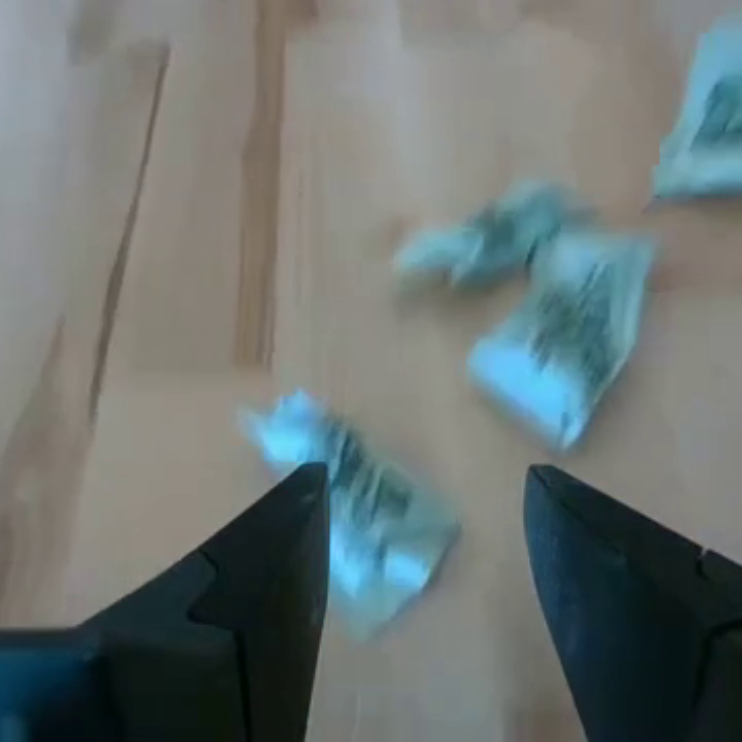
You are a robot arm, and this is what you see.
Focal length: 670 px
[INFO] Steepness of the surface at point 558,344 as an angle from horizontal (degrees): 11
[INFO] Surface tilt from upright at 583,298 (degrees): 77
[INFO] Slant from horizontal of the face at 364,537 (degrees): 12
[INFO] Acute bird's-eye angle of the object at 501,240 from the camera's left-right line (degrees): 34
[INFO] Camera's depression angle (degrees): 56
